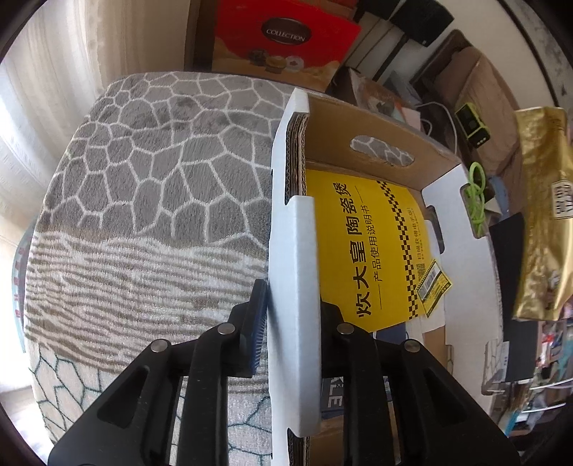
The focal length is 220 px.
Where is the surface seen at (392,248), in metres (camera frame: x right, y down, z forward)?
(0.079, 0.012, 0.149)

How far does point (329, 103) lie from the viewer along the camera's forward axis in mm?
123

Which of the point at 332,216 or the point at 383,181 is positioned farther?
the point at 383,181

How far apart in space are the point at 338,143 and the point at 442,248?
0.476ft

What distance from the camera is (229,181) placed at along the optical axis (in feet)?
0.503

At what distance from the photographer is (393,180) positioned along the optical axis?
0.191m

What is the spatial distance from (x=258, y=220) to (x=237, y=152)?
0.060 meters

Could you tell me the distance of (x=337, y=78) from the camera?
569mm

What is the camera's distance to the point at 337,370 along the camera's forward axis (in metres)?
0.062

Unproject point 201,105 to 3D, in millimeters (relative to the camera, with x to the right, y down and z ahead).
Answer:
(-76, -117, 171)

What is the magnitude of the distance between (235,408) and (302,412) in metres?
0.076

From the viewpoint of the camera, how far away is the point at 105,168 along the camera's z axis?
127 mm

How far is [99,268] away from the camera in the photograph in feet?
0.347

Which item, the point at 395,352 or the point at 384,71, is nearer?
the point at 395,352

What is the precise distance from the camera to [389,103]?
1.896 ft

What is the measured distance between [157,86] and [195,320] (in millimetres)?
224

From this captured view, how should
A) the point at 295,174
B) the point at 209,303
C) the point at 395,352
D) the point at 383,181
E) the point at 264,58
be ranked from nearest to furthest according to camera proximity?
the point at 395,352 < the point at 295,174 < the point at 209,303 < the point at 383,181 < the point at 264,58

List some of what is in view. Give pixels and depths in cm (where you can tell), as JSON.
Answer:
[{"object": "bright green cord", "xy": [476, 194]}, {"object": "grey patterned blanket", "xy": [143, 179], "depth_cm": 13.4}, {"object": "cardboard box", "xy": [462, 229], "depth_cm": 15.8}, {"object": "yellow booklet", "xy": [372, 244]}]
